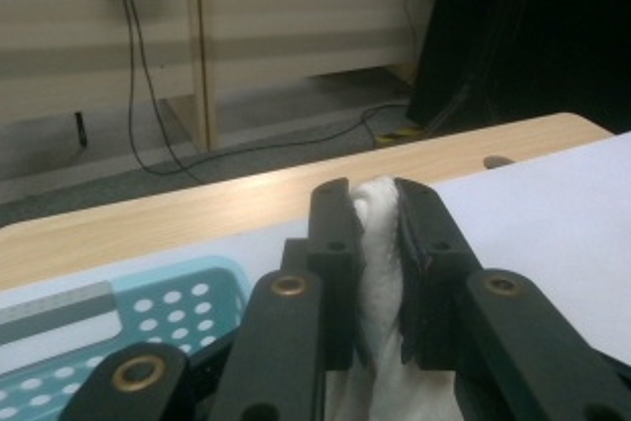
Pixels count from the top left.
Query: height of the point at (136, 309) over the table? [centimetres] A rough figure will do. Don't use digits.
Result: eight centimetres
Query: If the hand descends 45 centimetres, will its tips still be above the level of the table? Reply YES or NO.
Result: NO
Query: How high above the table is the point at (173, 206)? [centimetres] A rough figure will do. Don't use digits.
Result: zero centimetres
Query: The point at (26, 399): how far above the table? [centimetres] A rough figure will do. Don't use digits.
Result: four centimetres
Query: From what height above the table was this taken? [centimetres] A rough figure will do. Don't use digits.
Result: twenty-seven centimetres
